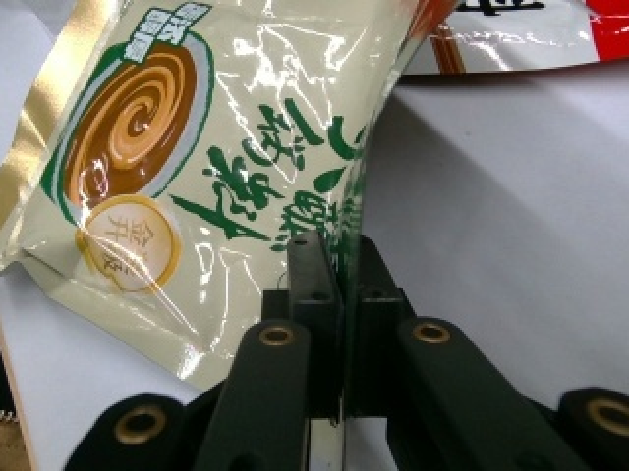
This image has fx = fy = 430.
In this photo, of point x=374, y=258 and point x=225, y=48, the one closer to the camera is point x=374, y=258.
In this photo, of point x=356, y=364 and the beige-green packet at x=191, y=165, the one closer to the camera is point x=356, y=364.
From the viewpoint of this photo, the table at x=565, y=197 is 11.5cm away.
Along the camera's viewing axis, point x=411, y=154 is 12.8cm out.
